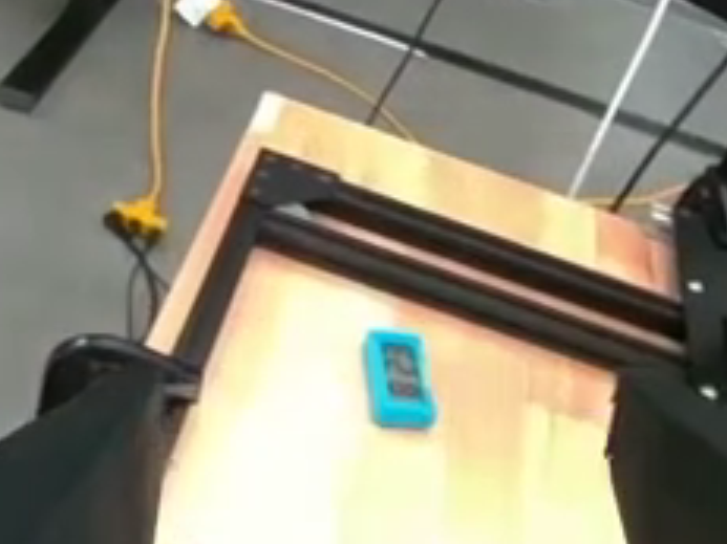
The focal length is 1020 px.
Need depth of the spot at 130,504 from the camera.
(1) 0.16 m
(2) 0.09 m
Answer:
2
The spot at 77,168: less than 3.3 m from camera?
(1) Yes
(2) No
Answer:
1
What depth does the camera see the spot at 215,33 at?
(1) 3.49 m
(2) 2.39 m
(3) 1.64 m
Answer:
2
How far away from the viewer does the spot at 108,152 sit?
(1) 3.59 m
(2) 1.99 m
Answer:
2
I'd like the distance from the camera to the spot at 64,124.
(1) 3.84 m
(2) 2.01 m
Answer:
2
